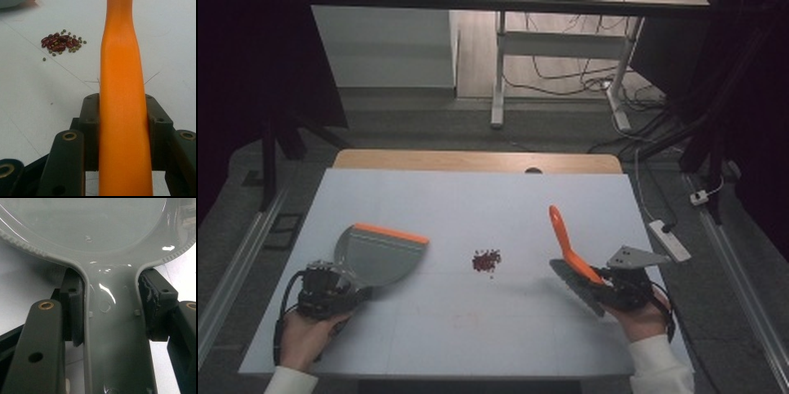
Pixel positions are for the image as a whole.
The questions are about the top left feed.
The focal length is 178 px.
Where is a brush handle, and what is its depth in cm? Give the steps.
Location: (123, 101)
Edge pixels: (99, 98), (145, 97)
Size in pixels = √((145 - 99)² + (98 - 97)²) = 46 px
True size ≈ 2.4 cm
Distance = focal length · true size / size in pixels = 178 · 2.4 / 46 = 9.3 cm
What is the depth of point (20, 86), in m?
0.225
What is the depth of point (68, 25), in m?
0.304
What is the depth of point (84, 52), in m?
0.261
